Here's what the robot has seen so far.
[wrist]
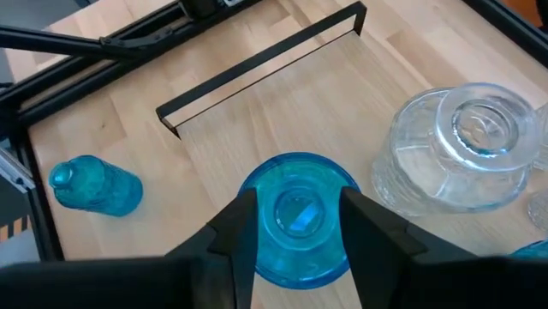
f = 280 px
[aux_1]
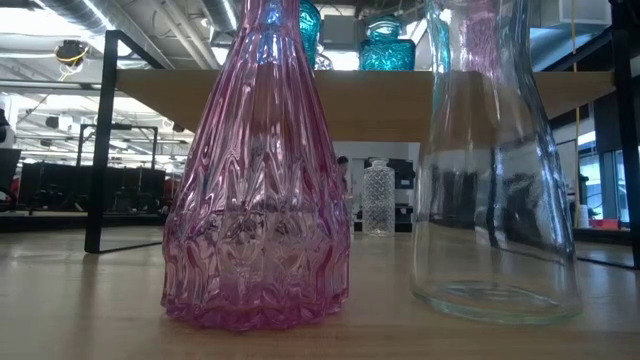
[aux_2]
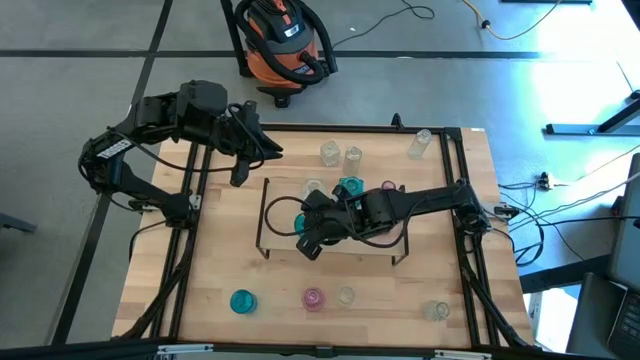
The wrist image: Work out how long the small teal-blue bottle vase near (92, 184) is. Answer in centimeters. 11.0 cm.
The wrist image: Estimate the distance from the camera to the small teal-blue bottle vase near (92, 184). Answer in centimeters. 30.8 cm.
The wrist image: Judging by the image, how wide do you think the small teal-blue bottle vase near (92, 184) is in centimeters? 6.2 cm.
